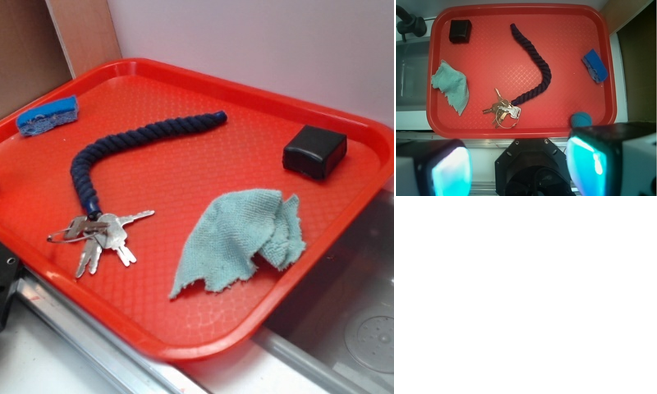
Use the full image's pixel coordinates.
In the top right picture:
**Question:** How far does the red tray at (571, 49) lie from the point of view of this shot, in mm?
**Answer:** about 291 mm

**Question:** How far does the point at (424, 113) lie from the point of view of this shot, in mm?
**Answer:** about 292 mm

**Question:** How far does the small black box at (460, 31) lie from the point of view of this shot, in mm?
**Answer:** about 279 mm

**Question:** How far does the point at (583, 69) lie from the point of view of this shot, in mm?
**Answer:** about 287 mm

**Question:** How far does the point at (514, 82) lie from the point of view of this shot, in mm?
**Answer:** about 288 mm

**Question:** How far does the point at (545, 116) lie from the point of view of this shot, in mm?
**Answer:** about 281 mm

